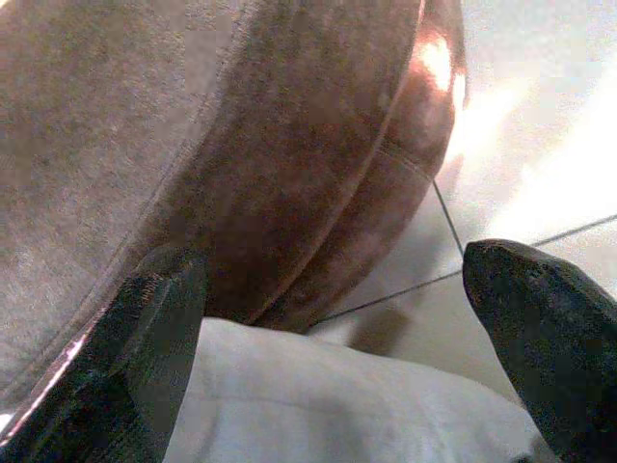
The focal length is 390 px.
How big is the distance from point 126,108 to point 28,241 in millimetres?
88

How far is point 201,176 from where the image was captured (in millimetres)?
200

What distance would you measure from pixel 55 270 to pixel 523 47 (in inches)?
18.87

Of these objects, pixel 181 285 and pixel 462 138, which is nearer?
pixel 181 285

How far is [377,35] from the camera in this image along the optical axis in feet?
0.818

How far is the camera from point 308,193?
0.839ft

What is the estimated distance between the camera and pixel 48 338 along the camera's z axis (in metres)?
0.220

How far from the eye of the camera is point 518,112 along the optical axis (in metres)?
0.409

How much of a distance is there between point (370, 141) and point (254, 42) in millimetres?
116

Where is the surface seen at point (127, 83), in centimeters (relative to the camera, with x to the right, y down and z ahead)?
(-8.8, -7.0, 18.7)

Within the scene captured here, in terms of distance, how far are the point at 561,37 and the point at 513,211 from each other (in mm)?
190

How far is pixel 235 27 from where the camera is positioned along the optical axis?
182mm

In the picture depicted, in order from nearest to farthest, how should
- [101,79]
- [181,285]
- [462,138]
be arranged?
1. [181,285]
2. [101,79]
3. [462,138]

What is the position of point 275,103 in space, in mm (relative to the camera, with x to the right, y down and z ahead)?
(-18, -66, 208)

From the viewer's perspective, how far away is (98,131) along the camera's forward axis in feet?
0.628

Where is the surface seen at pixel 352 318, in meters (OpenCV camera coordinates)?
(0.051, 0.110, 0.474)

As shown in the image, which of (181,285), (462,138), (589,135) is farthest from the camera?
(462,138)

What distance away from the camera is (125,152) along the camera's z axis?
19.3cm

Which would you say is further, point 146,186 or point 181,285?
point 146,186

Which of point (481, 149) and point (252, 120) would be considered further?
point (481, 149)

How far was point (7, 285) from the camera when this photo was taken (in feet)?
0.679

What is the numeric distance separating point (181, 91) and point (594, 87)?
0.391 m

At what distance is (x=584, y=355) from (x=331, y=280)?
328mm
